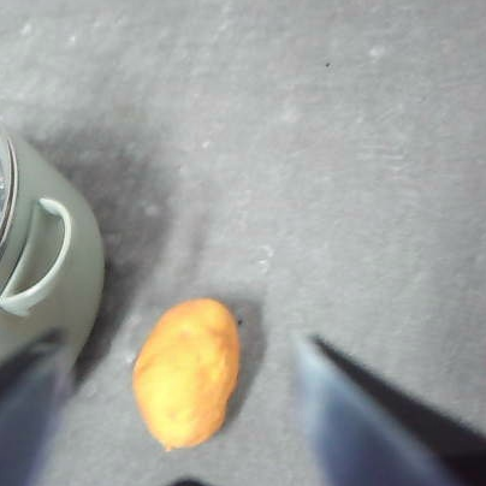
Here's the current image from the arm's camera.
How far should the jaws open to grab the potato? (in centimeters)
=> 6.7 centimetres
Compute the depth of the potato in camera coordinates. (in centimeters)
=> 32.6 centimetres
